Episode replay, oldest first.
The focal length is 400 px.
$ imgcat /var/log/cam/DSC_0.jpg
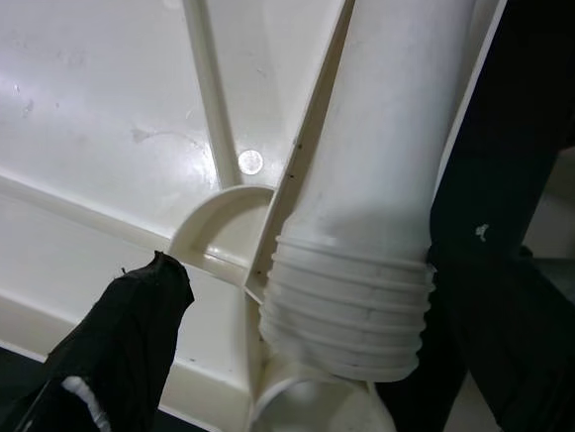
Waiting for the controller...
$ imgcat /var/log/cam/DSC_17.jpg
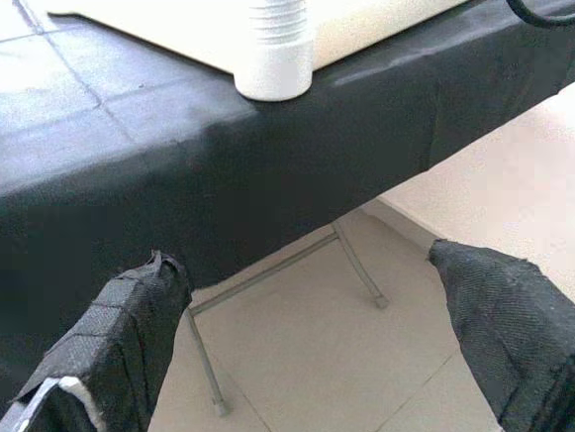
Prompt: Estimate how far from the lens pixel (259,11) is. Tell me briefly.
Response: Pixel (259,11) is at a depth of 22.9 cm.

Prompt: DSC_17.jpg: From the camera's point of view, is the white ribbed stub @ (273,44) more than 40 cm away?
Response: Nope.

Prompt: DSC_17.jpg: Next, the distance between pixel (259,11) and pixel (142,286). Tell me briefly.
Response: From pixel (259,11) to pixel (142,286) it is 19.8 cm.

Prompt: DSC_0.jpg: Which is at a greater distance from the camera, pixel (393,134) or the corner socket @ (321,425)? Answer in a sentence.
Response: Looking at pixel (393,134) and the corner socket @ (321,425), the one further back is the corner socket @ (321,425).

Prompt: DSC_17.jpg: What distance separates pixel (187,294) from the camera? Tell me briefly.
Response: Pixel (187,294) lies at roughly 10.3 cm from the camera.

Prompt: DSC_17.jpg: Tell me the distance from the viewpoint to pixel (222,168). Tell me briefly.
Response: Pixel (222,168) has a depth from the camera of 24.9 cm.

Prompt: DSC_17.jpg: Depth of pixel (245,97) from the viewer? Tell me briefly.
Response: In camera coordinates, pixel (245,97) has a depth of 27.2 cm.

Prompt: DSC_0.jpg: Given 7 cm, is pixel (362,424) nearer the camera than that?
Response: Nope.

